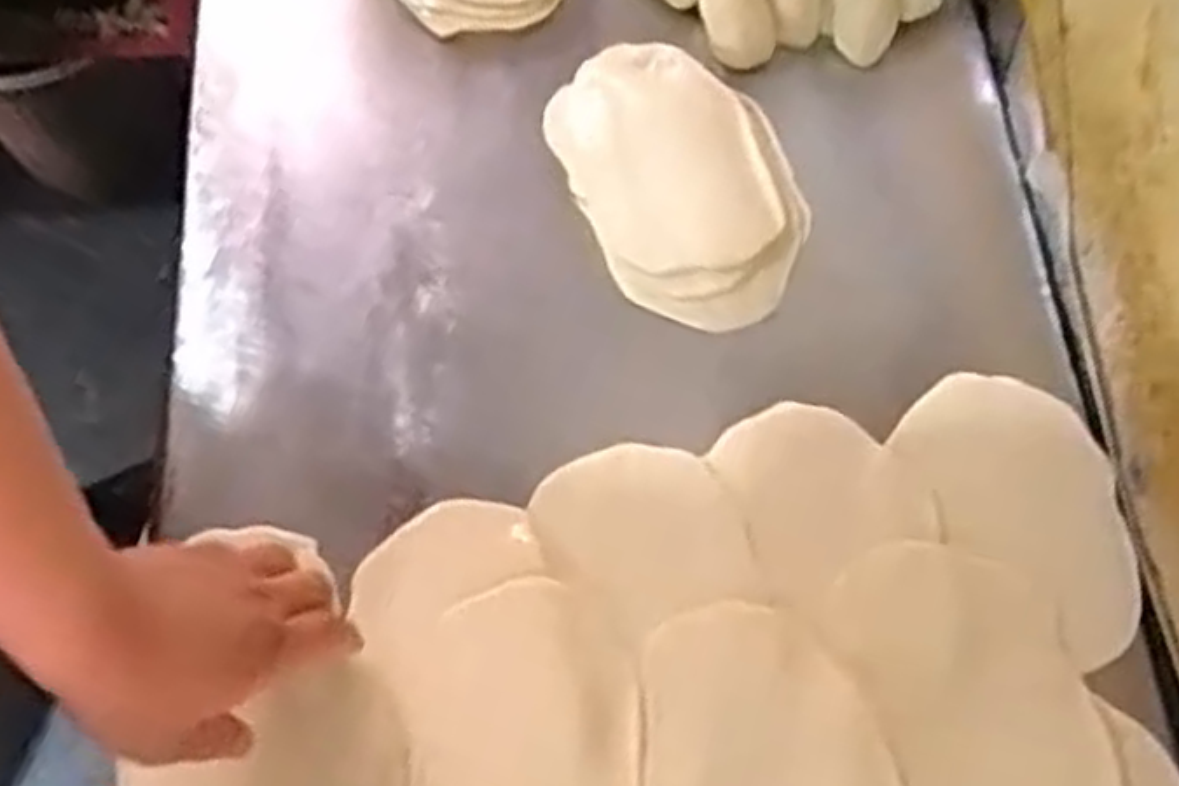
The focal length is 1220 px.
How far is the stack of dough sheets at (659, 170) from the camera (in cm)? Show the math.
Edges: (609, 46), (747, 328)
Actual size ≈ 22.1 cm
Size in pixels = √((747 - 609)² + (328 - 46)²) = 314 px
Distance = focal length · actual size / size in pixels = 1220 · 22.1 / 314 = 85.9 cm
